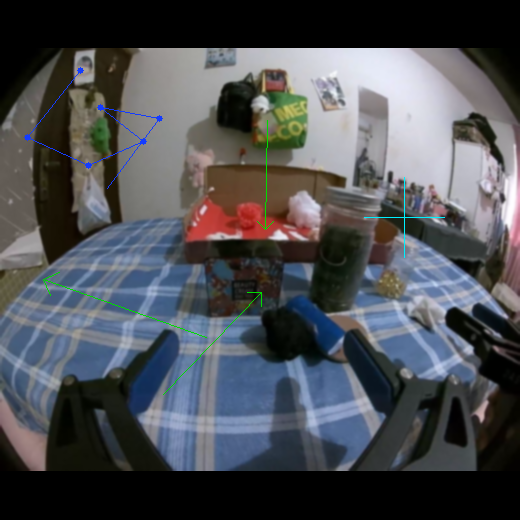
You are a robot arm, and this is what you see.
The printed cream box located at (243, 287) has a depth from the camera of 0.18 m.
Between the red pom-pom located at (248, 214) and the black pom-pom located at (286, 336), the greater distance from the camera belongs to the red pom-pom.
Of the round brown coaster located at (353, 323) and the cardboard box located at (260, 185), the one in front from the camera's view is the round brown coaster.
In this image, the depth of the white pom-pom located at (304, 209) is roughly 0.43 m.
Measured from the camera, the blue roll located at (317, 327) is 0.16 m away.
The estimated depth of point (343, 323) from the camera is 0.18 m.
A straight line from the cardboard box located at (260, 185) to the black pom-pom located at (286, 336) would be 0.42 m long.
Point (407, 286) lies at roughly 0.25 m from the camera.
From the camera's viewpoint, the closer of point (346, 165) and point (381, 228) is point (381, 228).
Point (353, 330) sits 0.10 m from the camera.
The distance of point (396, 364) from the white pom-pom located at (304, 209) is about 0.37 m.
